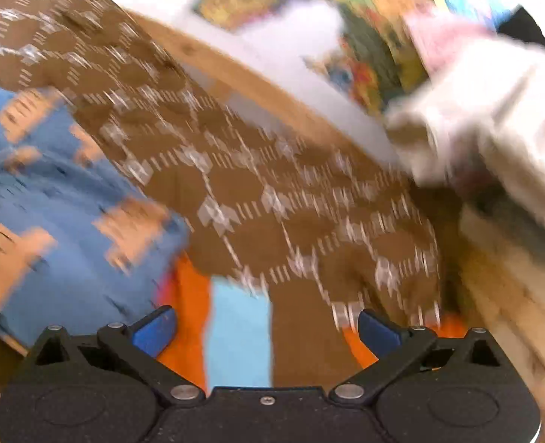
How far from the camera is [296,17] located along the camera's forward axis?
0.506 metres

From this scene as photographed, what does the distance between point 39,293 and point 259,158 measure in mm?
380

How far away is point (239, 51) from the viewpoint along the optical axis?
1.744ft

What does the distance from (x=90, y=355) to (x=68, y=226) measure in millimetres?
117

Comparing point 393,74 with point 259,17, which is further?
point 393,74

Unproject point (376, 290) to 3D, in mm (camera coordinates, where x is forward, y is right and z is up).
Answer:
(255, 103, -66)

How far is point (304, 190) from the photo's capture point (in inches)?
14.91

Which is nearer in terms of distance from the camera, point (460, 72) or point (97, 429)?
point (97, 429)

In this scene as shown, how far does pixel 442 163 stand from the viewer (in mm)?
328

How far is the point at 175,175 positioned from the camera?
0.836 ft

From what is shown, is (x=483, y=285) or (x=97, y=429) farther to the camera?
(x=483, y=285)

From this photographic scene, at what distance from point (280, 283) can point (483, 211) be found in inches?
20.18

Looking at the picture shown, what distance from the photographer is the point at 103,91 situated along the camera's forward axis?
282mm

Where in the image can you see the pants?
(40, 195)

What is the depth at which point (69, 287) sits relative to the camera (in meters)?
0.110

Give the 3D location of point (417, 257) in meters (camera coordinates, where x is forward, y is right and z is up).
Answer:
(0.293, 0.169, -0.039)

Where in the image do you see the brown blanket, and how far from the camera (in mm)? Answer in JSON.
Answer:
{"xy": [265, 195], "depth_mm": 300}

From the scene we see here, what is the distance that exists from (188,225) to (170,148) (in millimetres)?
96

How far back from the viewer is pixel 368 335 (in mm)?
111
